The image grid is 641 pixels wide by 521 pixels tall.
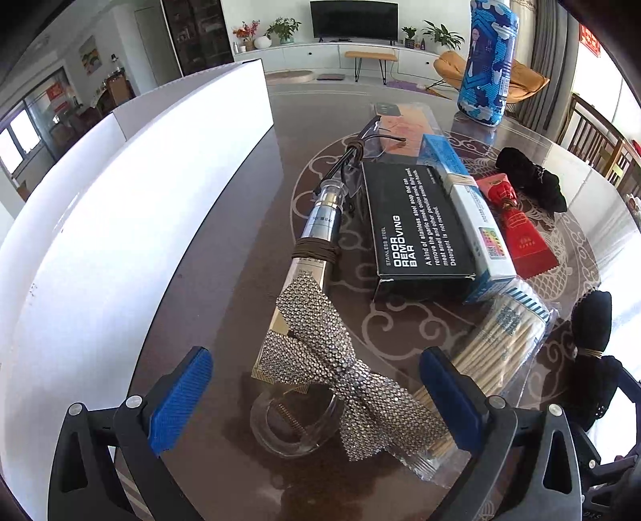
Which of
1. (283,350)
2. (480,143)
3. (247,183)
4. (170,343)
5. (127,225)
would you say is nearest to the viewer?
(283,350)

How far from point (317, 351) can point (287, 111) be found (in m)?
0.375

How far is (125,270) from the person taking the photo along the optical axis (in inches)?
5.02

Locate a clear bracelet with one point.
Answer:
[292, 425]

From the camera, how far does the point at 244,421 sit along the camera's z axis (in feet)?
0.408

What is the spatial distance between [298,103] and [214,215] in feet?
0.905

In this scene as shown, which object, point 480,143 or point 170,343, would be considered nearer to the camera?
point 170,343

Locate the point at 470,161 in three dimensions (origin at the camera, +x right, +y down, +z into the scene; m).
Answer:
(0.192, -0.144, 0.233)

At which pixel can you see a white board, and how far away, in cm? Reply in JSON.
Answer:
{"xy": [132, 192], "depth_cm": 11.8}

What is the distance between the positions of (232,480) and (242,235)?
17.9 centimetres

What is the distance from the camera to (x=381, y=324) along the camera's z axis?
0.149 m

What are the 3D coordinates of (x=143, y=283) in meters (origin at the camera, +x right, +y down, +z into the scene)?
(-0.120, 0.003, 0.145)

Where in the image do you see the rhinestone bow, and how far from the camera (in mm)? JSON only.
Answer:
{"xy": [332, 361], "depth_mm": 86}

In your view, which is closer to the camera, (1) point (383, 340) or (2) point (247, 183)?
(1) point (383, 340)

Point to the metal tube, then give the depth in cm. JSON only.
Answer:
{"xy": [324, 217], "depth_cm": 15.9}

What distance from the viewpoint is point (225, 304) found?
0.540ft

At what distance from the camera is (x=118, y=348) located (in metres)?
0.125

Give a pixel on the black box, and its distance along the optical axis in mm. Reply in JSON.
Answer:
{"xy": [416, 225], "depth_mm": 139}

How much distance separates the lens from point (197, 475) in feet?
0.343

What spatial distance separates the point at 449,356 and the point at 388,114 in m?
0.311

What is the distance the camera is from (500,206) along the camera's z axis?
175 millimetres

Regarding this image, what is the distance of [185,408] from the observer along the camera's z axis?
8.0cm
